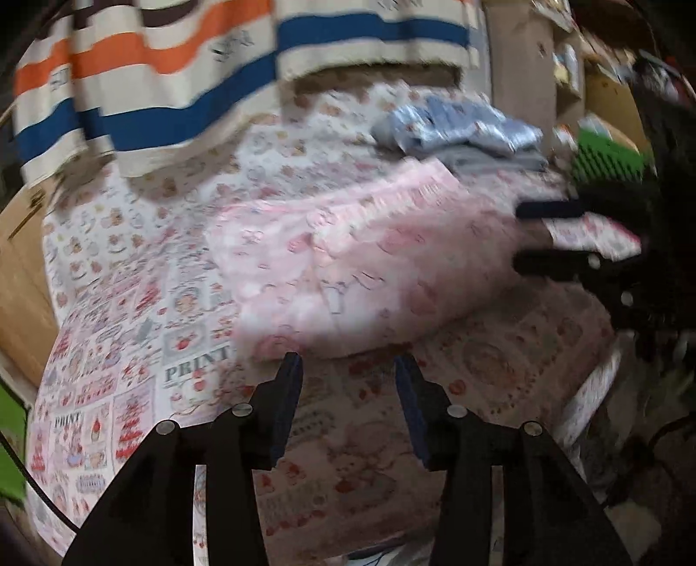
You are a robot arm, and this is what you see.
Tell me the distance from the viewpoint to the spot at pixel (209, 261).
Approximately 24.8 cm.
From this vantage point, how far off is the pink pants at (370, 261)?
It's about 14.8 cm away.
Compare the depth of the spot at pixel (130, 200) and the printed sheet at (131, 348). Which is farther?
My answer is the spot at pixel (130, 200).
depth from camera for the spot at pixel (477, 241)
The depth is 14.7 cm.
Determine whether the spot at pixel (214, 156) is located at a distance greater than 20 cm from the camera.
yes
